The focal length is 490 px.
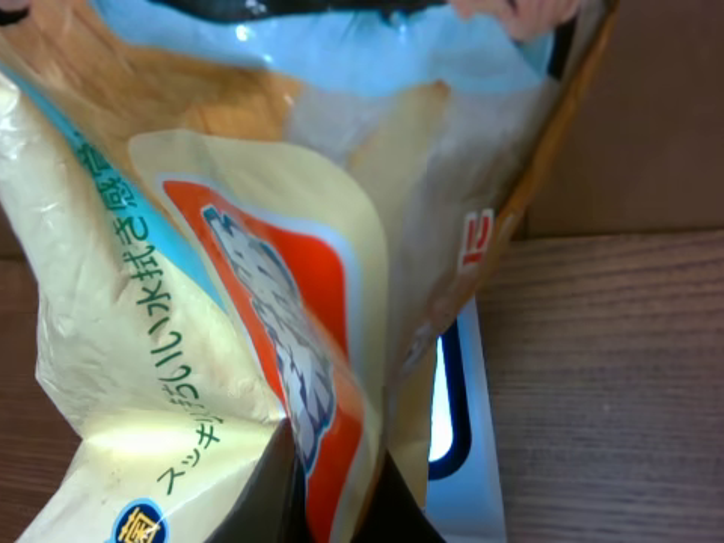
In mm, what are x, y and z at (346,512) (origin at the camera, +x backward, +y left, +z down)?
(-67, 2, 33)

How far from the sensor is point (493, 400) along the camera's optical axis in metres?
0.26

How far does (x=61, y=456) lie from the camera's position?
30.3 centimetres

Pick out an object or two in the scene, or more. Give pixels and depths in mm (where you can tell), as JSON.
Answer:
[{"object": "bag", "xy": [225, 302]}, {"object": "white scanner", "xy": [463, 430], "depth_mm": 192}]

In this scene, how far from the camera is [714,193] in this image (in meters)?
0.25

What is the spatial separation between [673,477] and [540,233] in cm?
13.5

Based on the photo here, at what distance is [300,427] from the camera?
0.226 feet

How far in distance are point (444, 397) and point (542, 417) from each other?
8.0cm

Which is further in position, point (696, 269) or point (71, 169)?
point (696, 269)

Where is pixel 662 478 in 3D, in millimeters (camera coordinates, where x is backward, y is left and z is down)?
(-224, -132, 91)

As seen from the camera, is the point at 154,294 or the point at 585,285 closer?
the point at 154,294

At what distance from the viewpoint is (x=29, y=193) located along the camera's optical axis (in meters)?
0.10

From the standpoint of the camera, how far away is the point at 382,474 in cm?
6.9

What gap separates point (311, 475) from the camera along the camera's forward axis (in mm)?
67

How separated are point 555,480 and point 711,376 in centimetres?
8.7

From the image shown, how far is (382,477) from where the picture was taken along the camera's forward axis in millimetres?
69

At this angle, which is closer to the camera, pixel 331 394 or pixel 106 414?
pixel 331 394

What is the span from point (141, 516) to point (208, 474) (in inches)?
0.69
